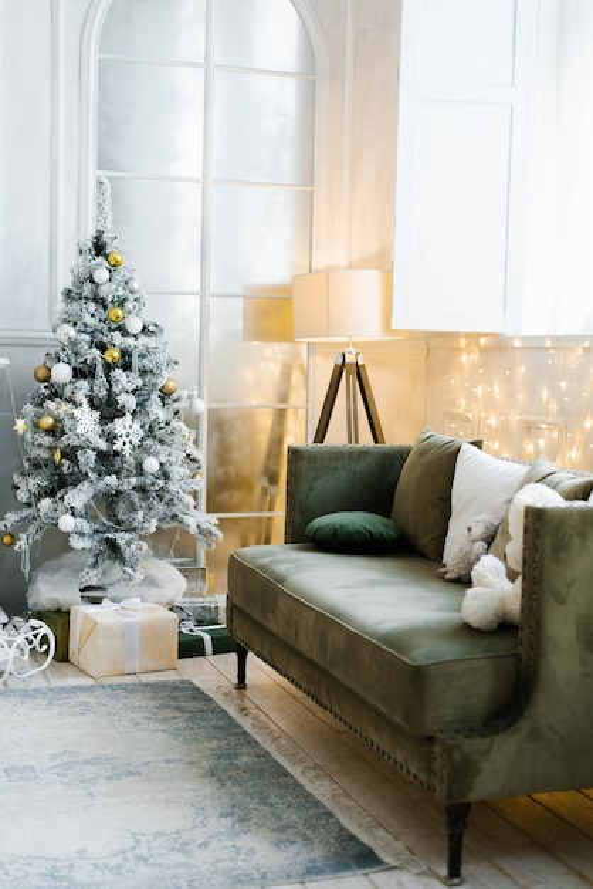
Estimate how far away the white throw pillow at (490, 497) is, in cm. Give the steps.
Edges: (486, 452), (445, 563)
Real size ≈ 35.0 cm
Size in pixels = √((486 - 445)² + (563 - 452)²) = 118 px
Focal length ≈ 1220 px
Distance from the camera = focal length × real size / size in pixels = 1220 × 35.0 / 118 = 361.9 cm
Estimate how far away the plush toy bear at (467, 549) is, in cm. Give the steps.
Edges: (492, 516), (450, 581)
Real size ≈ 21.7 cm
Size in pixels = √((492 - 450)² + (581 - 516)²) = 77 px
Distance from the camera = focal length × real size / size in pixels = 1220 × 21.7 / 77 = 343.8 cm
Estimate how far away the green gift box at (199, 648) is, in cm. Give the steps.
Edges: (178, 651), (236, 644)
Real size ≈ 21.7 cm
Size in pixels = √((236 - 178)² + (651 - 644)²) = 58 px
Distance from the camera = focal length × real size / size in pixels = 1220 × 21.7 / 58 = 456.4 cm
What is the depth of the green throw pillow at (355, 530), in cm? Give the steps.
Edges: (304, 532), (402, 533)
Real size ≈ 31.0 cm
Size in pixels = √((402 - 304)² + (533 - 532)²) = 98 px
Distance from the camera = focal length × real size / size in pixels = 1220 × 31.0 / 98 = 385.9 cm
